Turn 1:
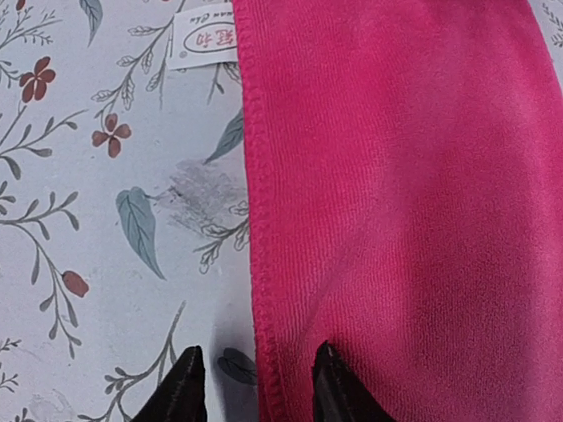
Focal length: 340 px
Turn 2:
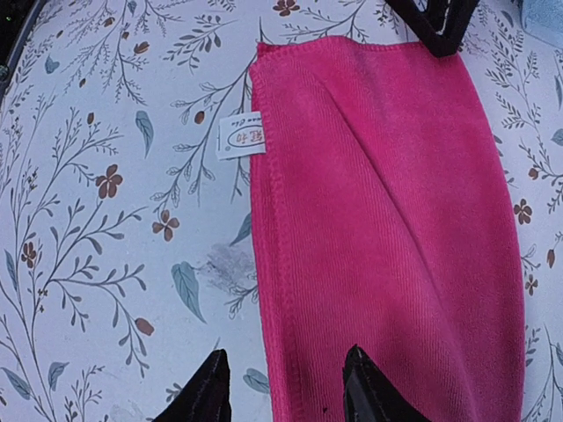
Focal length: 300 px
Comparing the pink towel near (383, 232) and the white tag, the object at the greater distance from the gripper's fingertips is the white tag.
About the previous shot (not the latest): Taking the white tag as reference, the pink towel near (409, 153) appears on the right side in the photo.
